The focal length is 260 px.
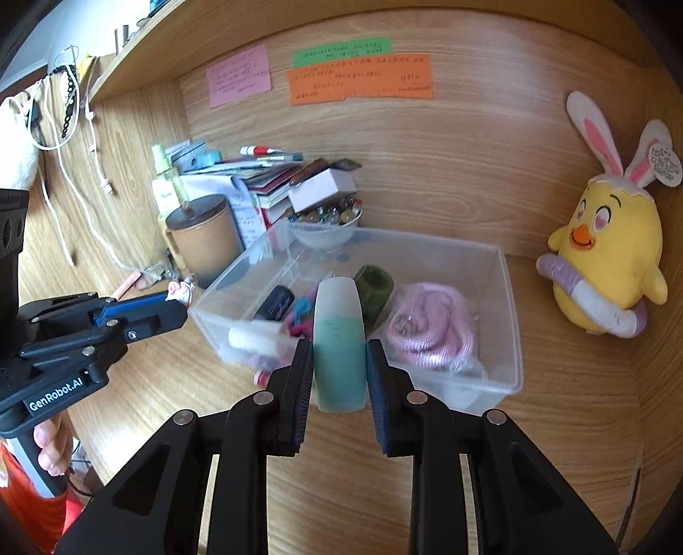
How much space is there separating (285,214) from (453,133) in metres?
0.255

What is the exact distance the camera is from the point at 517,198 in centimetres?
27.8

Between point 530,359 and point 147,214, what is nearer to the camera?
point 530,359

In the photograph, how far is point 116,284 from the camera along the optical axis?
0.356 metres

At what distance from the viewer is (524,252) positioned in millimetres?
315

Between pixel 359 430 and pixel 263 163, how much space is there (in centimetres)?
31.2

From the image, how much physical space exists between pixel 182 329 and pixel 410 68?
432 mm

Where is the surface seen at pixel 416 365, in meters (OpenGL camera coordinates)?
(0.055, -0.056, -0.171)

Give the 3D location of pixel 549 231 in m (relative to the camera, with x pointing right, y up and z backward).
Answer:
(0.298, 0.075, -0.277)

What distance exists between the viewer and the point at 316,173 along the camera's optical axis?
0.318 m

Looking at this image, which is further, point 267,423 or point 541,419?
point 541,419

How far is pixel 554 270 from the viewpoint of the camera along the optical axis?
7.84 inches

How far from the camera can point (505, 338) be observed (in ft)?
0.528

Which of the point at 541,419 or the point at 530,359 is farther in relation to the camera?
the point at 530,359

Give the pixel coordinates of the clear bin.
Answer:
(504, 325)

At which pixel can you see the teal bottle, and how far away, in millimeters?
[340,342], 115 millimeters

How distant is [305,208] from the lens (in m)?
0.343

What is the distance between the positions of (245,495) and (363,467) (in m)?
0.153

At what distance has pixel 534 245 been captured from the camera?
301 millimetres
